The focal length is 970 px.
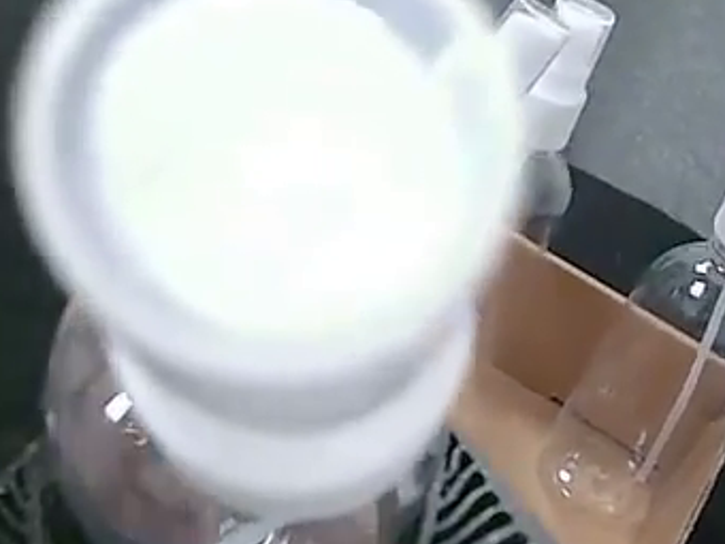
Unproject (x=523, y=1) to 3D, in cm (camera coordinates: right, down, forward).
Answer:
(4.1, -7.0, 25.4)

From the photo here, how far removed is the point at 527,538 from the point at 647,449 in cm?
23.6

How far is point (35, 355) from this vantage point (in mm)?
305

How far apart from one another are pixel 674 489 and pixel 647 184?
1.062 ft

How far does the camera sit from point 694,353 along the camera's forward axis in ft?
0.954

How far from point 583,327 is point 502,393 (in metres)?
0.038

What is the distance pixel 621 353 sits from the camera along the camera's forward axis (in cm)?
31.2

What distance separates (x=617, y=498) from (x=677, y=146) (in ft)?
1.023

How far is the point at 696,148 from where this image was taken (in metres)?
0.578

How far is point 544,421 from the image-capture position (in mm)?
348

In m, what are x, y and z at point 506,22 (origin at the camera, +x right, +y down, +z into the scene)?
(0.037, -0.065, 0.257)

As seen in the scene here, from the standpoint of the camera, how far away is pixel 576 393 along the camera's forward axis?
332 mm

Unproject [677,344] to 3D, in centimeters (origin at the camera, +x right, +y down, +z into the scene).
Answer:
(9.1, 2.1, 29.2)

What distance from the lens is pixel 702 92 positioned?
1.858 feet

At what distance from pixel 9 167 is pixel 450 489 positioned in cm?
31.3

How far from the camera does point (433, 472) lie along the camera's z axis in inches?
4.56

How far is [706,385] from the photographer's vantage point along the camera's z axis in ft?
0.972
